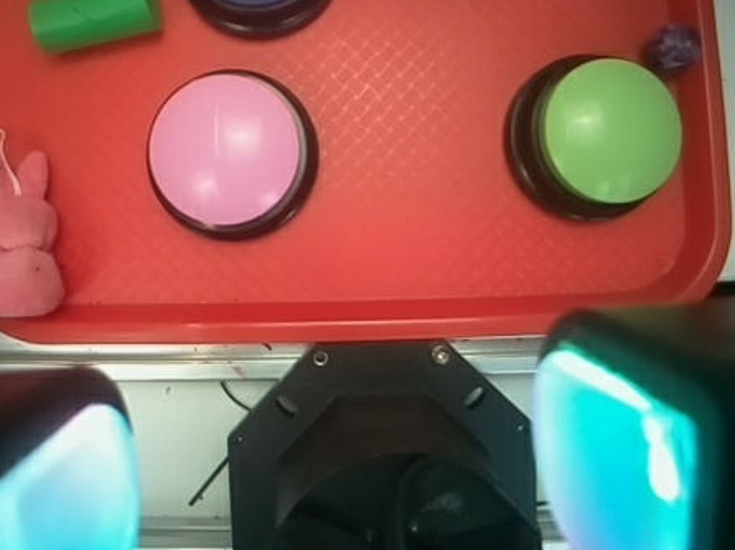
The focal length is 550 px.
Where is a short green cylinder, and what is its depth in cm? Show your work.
Location: (94, 15)
Edge pixels: (30, 31), (157, 0)
Size in pixels = √((157 - 30)² + (31 - 0)²) = 131 px
Real size ≈ 6.3 cm
Distance from the camera = focal length × real size / size in pixels = 550 × 6.3 / 131 = 26.5 cm
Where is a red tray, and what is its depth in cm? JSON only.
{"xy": [383, 279], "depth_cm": 28.0}
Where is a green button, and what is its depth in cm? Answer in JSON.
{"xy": [602, 134], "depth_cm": 24.9}
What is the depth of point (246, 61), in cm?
28.3
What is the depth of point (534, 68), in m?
0.286
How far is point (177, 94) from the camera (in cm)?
25.0
